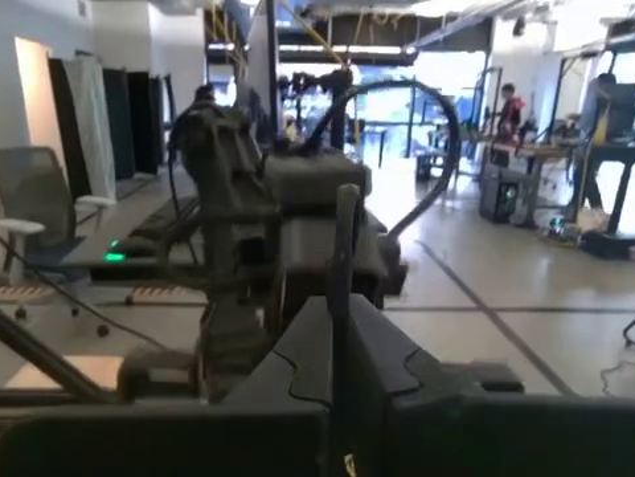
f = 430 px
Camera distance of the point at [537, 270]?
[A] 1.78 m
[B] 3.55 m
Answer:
[B] 3.55 m
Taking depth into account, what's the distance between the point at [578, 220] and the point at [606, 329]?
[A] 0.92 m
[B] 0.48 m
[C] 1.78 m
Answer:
[C] 1.78 m
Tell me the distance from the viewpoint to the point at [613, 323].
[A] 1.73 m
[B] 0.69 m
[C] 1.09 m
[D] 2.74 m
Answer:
[D] 2.74 m
